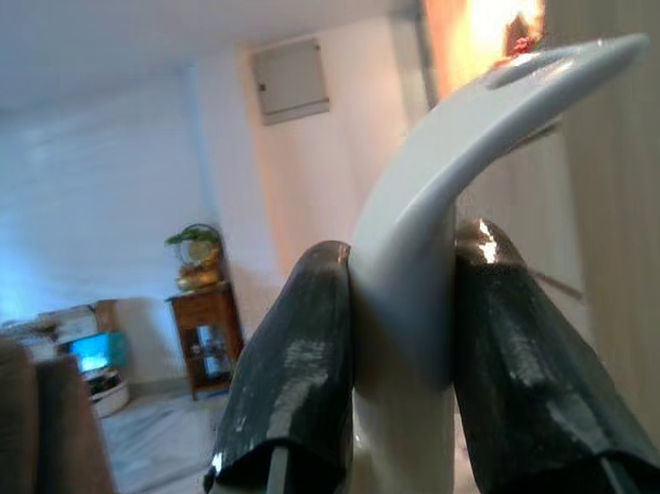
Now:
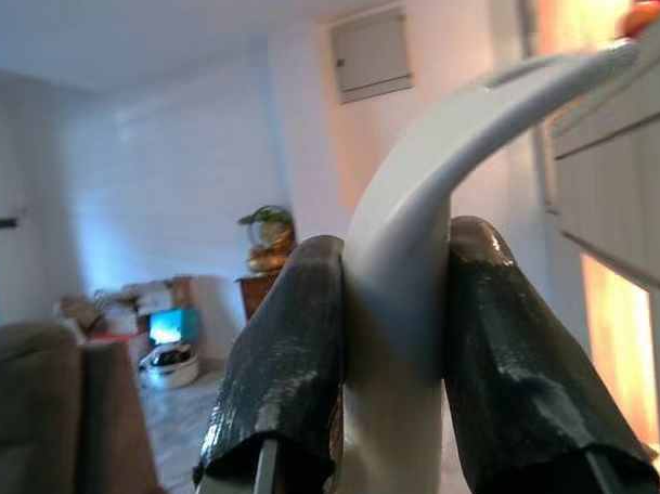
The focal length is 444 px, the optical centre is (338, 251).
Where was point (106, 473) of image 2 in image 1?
[67, 481]
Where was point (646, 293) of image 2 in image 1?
hidden
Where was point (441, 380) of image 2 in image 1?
on the gripper
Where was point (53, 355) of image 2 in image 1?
[10, 371]
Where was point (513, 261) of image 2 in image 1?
on the gripper
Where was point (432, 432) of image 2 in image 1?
on the gripper
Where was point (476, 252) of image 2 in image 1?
on the gripper
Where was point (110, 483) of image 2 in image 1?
[70, 490]
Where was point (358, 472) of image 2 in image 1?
on the gripper
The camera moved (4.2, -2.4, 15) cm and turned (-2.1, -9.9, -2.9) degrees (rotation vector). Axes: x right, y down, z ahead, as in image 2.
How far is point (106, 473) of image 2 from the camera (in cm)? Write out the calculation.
In image 1: (67, 481)
Lens distortion: small
With the camera's turn undone = (67, 481) rotated by (2.1, 9.9, 2.9) degrees = (157, 432)
Disparity in x = 157 - 106 = 51 px
Pixels from centre = 157 - 338 = -181 px
Depth = (focal length * move right - pixels from centre * move ahead) / disparity = (444 * 4.2 - (-181) * 15) / 51 = (1864.8 - (-2715)) / 51 = 4579.8 / 51 = 89.8 cm
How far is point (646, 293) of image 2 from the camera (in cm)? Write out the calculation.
In image 1: hidden, so can't triangulate
Estimated depth: about 97.6 cm
